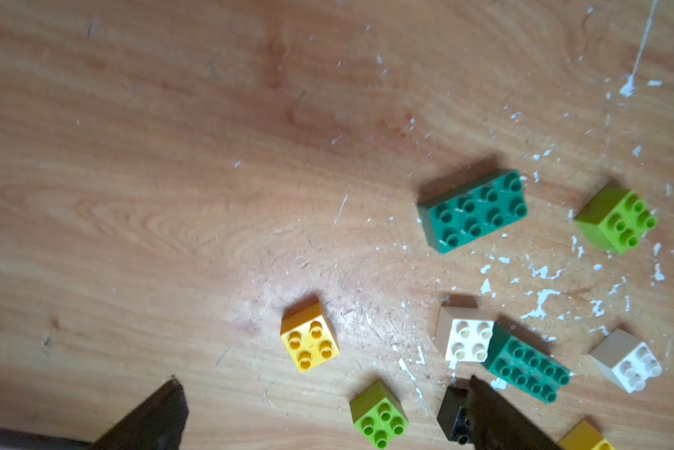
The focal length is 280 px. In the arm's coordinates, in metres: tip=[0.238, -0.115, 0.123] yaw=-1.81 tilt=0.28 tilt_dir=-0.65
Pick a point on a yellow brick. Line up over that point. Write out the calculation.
Yellow brick: pixel (307, 335)
Where the gripper would land: (304, 276)
Offset right in the image: about 0.000 m
Offset up in the image: about -0.033 m
Image right, in the arm's axes = (cos(yaw), sin(yaw)) = (cos(-1.81), sin(-1.81)) = (-0.237, -0.972)
Image up, in the arm's axes = (-sin(yaw), cos(yaw)) = (0.972, -0.237)
Move = offset right * image right + offset up * image up = 0.000 * (-0.237, -0.972) + (-0.033) * (0.972, -0.237) = (-0.032, 0.008) m
Goal = tip + move = (0.238, -0.115) + (-0.032, 0.008) = (0.206, -0.107) m
Distance to move = sqrt((-0.032)^2 + 0.008^2) = 0.033 m
Lined up to begin with (within 0.02 m)? 0.033 >= 0.02, so no
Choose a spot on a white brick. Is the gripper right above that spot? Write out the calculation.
White brick: pixel (463, 337)
Where the gripper would land: (304, 276)
Offset right in the image: about 0.110 m
Offset up in the image: about -0.039 m
Image right, in the arm's axes = (cos(yaw), sin(yaw)) = (cos(-1.81), sin(-1.81)) = (-0.237, -0.972)
Image up, in the arm's axes = (-sin(yaw), cos(yaw)) = (0.972, -0.237)
Move = offset right * image right + offset up * image up = 0.110 * (-0.237, -0.972) + (-0.039) * (0.972, -0.237) = (-0.064, -0.098) m
Goal = tip + move = (0.238, -0.115) + (-0.064, -0.098) = (0.174, -0.213) m
Distance to move = sqrt((-0.064)^2 + (-0.098)^2) = 0.117 m
Lined up (within 0.02 m)? 0.117 >= 0.02, so no
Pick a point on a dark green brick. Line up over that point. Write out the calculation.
Dark green brick: pixel (515, 361)
Where the gripper would land: (304, 276)
Offset right in the image: about 0.157 m
Offset up in the image: about -0.064 m
Image right, in the arm's axes = (cos(yaw), sin(yaw)) = (cos(-1.81), sin(-1.81)) = (-0.237, -0.972)
Image up, in the arm's axes = (-sin(yaw), cos(yaw)) = (0.972, -0.237)
Move = offset right * image right + offset up * image up = 0.157 * (-0.237, -0.972) + (-0.064) * (0.972, -0.237) = (-0.099, -0.137) m
Goal = tip + move = (0.238, -0.115) + (-0.099, -0.137) = (0.139, -0.252) m
Distance to move = sqrt((-0.099)^2 + (-0.137)^2) = 0.169 m
Lined up to begin with (within 0.02 m)? 0.169 >= 0.02, so no
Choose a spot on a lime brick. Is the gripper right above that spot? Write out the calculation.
Lime brick: pixel (615, 218)
Where the gripper would land: (304, 276)
Offset right in the image: about 0.213 m
Offset up in the image: about 0.038 m
Image right, in the arm's axes = (cos(yaw), sin(yaw)) = (cos(-1.81), sin(-1.81)) = (-0.237, -0.972)
Image up, in the arm's axes = (-sin(yaw), cos(yaw)) = (0.972, -0.237)
Move = offset right * image right + offset up * image up = 0.213 * (-0.237, -0.972) + 0.038 * (0.972, -0.237) = (-0.014, -0.216) m
Goal = tip + move = (0.238, -0.115) + (-0.014, -0.216) = (0.224, -0.331) m
Distance to move = sqrt((-0.014)^2 + (-0.216)^2) = 0.216 m
Lined up (within 0.02 m)? 0.216 >= 0.02, so no
